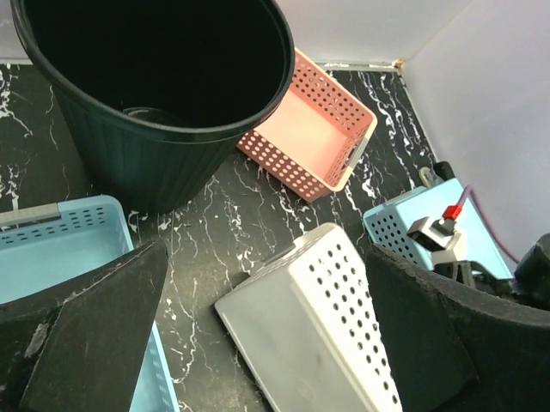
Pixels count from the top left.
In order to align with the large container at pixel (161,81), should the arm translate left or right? My answer: left.
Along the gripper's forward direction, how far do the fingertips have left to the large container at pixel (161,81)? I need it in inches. Still 14.6 inches.
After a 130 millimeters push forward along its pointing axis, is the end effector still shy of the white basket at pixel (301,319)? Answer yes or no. No
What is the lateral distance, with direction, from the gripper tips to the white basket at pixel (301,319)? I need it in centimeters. 3.4 centimeters right or so.
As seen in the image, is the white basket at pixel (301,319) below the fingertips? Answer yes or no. Yes.
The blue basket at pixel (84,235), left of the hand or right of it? Left, judging by the image.
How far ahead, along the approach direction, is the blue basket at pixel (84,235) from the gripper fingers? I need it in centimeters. 17.8 centimeters more.
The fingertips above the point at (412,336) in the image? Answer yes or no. Yes.
